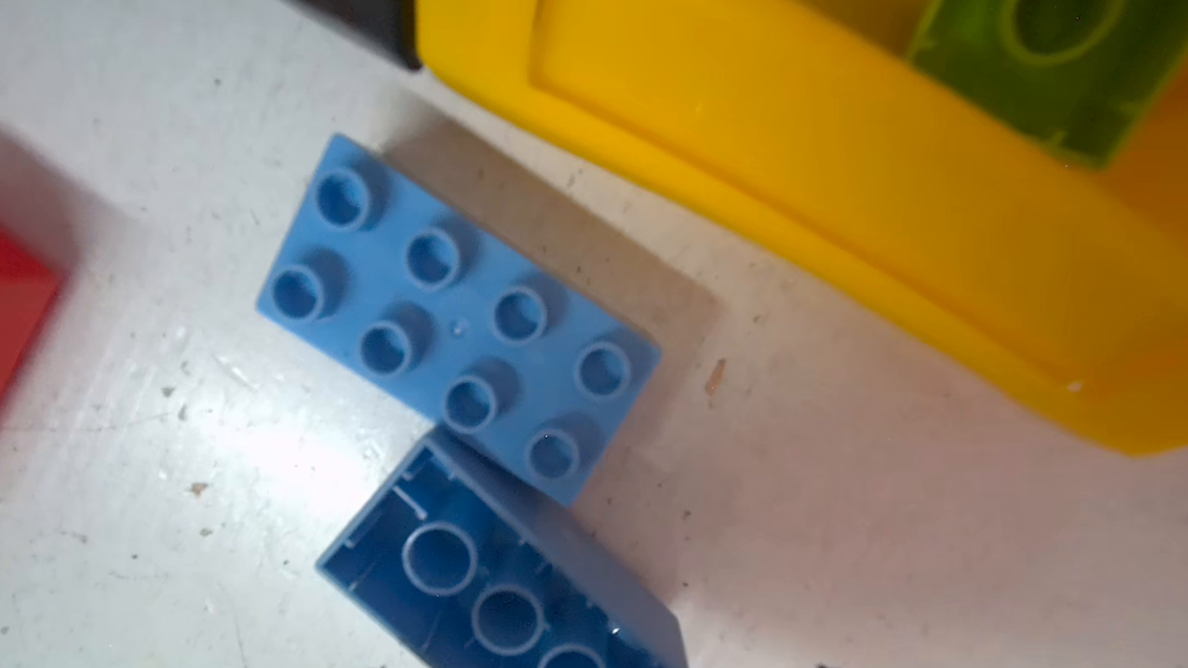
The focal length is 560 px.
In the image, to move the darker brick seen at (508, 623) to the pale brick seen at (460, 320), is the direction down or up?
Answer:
up
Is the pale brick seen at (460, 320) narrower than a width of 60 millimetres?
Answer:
Yes.
